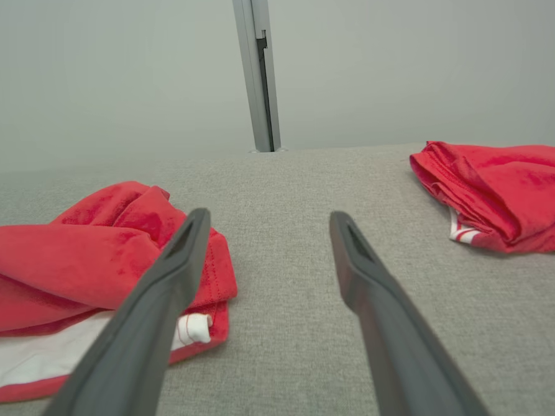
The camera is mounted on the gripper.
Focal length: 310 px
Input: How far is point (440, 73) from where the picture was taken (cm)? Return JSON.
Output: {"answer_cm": 61.7}
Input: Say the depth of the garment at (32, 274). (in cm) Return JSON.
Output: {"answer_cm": 18.1}
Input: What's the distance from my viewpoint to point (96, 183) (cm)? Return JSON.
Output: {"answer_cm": 40.6}
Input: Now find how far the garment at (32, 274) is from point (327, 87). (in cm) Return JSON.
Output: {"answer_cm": 62.0}
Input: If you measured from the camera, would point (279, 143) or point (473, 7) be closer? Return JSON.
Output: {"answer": "point (473, 7)"}
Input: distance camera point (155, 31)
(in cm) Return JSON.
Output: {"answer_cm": 63.2}
